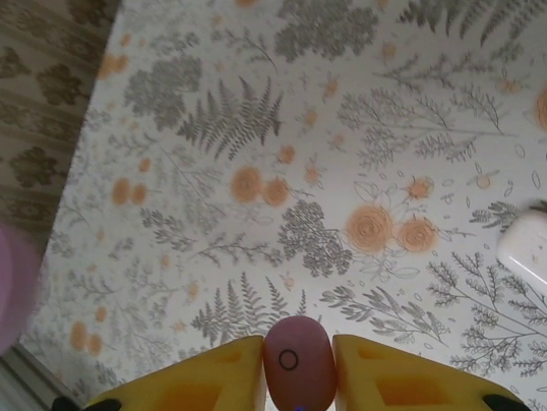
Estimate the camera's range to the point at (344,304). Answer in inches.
13.4in
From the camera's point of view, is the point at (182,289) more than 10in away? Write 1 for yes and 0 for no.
1
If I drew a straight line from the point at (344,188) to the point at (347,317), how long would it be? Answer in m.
0.114m
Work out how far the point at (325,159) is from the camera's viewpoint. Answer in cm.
37.6cm
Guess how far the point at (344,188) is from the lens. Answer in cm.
36.0cm
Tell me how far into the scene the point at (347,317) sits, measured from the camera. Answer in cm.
33.7cm
